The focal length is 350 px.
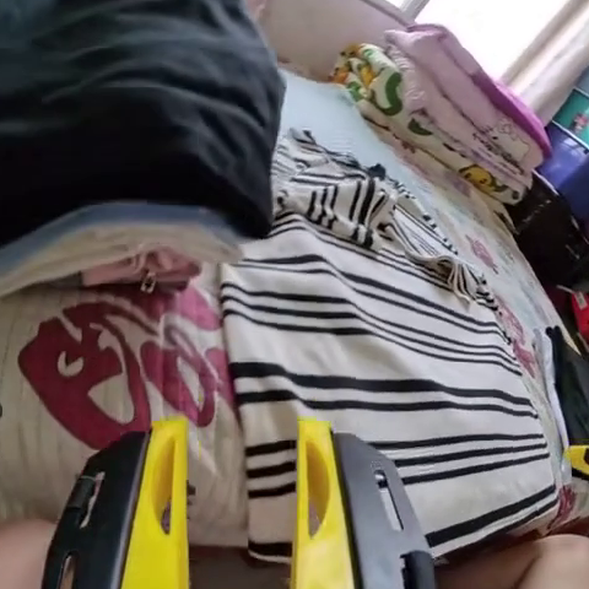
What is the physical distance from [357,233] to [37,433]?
18.39 inches

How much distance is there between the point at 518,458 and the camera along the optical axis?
1.359 ft

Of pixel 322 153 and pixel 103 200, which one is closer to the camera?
pixel 103 200

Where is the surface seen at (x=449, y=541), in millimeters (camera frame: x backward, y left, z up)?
(-259, -164, -222)

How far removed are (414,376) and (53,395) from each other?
0.350 m

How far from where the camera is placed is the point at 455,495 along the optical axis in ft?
0.989

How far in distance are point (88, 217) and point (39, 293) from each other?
0.388ft

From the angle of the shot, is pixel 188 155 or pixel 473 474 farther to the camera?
pixel 473 474

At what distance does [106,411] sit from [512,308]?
1.001 m

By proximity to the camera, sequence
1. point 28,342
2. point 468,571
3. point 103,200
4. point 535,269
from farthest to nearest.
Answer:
1. point 535,269
2. point 468,571
3. point 28,342
4. point 103,200

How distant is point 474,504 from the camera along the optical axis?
308 millimetres

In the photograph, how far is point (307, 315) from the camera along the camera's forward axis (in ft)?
1.175

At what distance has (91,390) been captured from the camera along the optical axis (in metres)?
0.200

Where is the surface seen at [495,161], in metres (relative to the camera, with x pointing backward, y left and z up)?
(-1.509, -0.942, 0.688)

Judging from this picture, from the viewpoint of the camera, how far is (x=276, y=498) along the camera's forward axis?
0.232m

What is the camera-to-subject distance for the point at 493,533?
0.978ft

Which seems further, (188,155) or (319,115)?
(319,115)

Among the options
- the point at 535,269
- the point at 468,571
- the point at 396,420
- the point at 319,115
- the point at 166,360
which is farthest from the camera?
the point at 535,269

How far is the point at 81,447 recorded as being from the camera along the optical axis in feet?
0.602

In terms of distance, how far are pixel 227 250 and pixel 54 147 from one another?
148 millimetres

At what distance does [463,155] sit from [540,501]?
1.510 metres

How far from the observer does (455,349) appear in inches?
19.05

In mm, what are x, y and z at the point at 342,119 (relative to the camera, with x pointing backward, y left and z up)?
(-1129, -172, 592)
